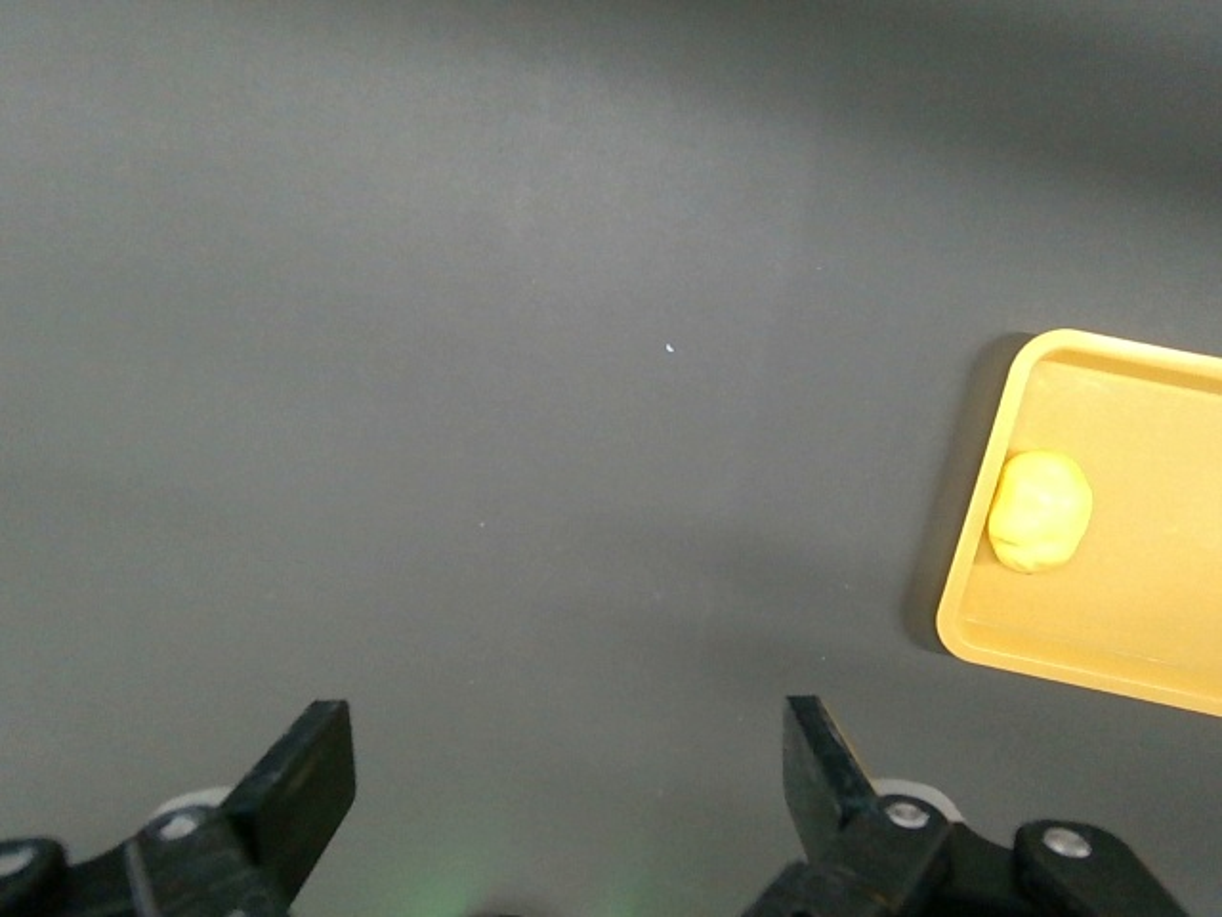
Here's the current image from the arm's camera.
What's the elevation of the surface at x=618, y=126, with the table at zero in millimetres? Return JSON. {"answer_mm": 0}
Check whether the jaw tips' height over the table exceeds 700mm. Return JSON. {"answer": false}
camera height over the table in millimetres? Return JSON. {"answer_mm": 594}
